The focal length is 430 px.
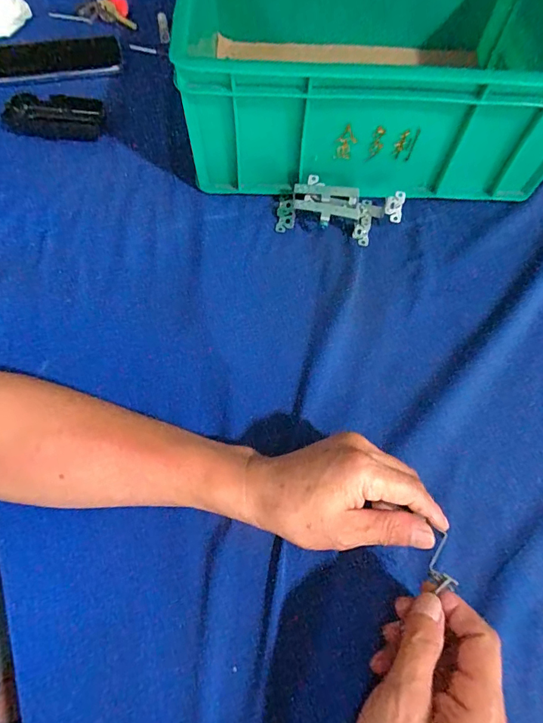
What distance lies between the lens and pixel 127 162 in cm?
49.4

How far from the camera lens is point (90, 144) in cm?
51.0

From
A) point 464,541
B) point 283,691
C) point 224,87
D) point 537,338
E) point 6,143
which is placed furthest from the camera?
point 6,143

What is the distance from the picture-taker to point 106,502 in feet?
1.028

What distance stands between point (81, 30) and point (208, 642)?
2.521 feet

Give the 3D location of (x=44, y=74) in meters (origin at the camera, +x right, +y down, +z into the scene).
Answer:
(-0.291, -0.370, 0.553)

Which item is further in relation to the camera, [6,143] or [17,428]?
[6,143]

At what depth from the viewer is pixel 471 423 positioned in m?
0.373

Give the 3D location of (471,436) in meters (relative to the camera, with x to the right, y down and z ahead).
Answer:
(0.177, 0.066, 0.369)

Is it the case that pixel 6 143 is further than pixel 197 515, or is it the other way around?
pixel 6 143

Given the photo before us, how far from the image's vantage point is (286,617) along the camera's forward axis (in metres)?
0.317

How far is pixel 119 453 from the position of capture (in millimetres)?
305

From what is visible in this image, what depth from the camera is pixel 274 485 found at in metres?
0.292

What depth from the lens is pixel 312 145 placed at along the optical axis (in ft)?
1.428

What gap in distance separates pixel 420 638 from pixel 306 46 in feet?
2.343

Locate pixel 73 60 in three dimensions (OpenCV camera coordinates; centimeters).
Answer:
(-26.1, -39.9, 56.7)

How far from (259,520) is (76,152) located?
1.526ft

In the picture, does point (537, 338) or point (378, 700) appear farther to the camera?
point (537, 338)

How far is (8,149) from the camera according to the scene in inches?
19.85

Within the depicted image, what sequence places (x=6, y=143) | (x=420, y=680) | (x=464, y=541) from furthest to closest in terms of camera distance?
(x=6, y=143) > (x=464, y=541) > (x=420, y=680)

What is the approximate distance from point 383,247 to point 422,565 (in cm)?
31.5

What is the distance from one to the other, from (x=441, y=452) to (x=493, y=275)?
0.671ft

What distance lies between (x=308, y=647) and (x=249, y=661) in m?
0.044
